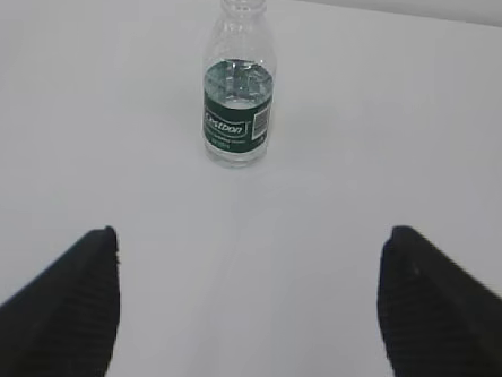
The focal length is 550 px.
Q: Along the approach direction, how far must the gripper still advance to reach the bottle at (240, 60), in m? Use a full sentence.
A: Along where the gripper points, the separation between its tips and the bottle at (240, 60) is 0.298 m.
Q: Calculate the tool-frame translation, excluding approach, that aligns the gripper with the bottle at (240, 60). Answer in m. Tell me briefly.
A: Move the gripper 0.001 m right and 0.051 m down.
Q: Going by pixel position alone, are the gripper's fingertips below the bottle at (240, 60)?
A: Yes.
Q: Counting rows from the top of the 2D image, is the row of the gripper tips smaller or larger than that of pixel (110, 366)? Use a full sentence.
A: The row number is smaller for the gripper tips.
